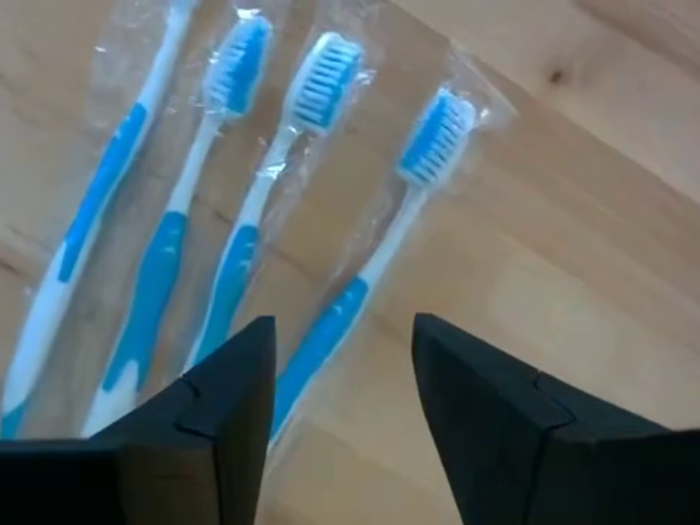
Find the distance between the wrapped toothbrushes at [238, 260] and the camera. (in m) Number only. 0.157
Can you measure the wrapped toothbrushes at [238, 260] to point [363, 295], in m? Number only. 0.044
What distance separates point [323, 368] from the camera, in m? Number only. 0.165
